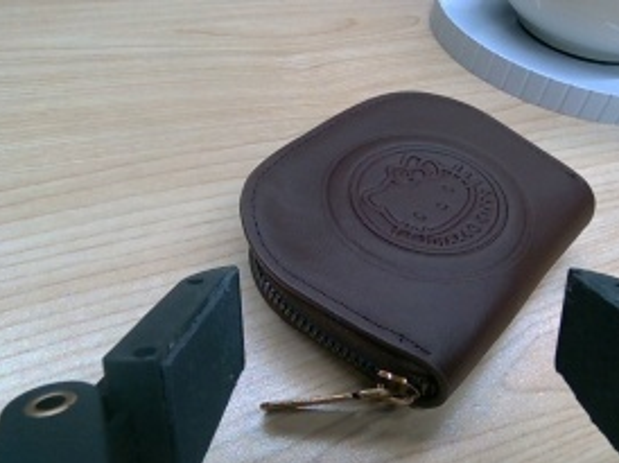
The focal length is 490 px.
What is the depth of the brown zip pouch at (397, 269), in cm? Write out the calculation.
True span ≈ 8.5 cm
Edge pixels: (262, 164), (492, 343)
Apparent span = √((492 - 262)² + (343 - 164)²) = 291 px
Distance from the camera = focal length × true span / apparent span = 490 × 8.5 / 291 = 14.3 cm
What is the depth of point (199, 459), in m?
0.079
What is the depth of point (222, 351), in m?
0.088
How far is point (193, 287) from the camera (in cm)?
8.8
